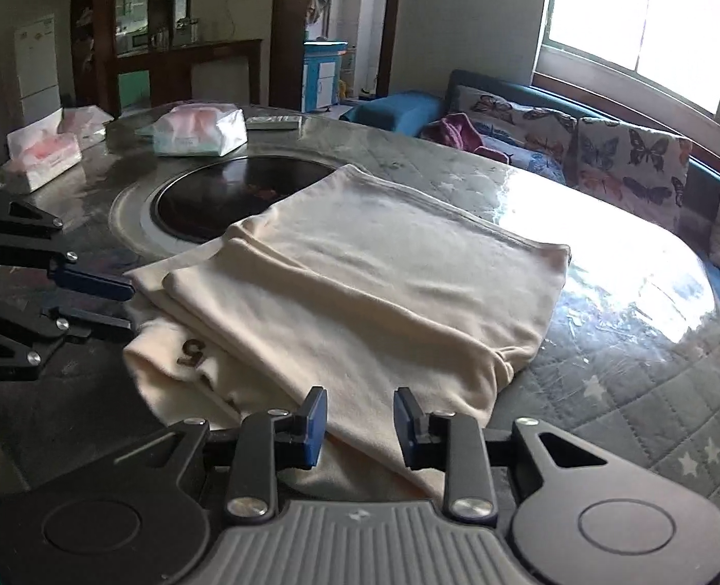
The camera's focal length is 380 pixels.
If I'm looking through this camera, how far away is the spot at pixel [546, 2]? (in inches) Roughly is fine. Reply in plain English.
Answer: 55 inches.
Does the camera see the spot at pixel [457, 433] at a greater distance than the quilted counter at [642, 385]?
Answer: no
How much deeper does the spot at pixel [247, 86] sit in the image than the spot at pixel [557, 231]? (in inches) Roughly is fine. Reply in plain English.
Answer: The spot at pixel [247, 86] is farther by 75 inches.
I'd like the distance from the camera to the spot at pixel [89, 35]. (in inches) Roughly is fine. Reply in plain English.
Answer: About 102 inches from the camera.
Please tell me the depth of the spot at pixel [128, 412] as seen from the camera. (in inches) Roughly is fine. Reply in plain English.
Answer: Maybe 8 inches.
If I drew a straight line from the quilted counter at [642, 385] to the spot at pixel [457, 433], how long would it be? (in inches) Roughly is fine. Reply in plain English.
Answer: Approximately 10 inches.
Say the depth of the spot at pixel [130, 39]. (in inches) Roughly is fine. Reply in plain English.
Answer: It's 125 inches away.
